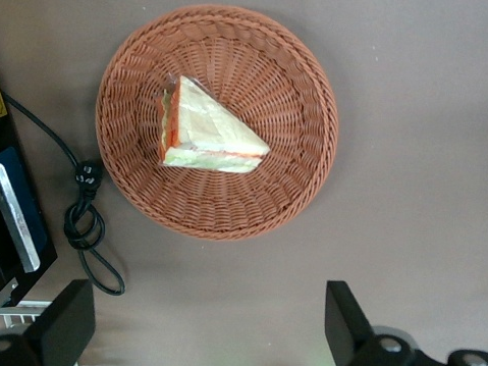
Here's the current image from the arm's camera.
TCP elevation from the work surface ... 376 mm
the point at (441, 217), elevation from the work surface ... 0 mm
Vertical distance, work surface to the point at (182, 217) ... 43 mm
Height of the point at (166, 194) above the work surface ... 25 mm
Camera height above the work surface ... 509 mm
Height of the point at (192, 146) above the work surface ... 122 mm
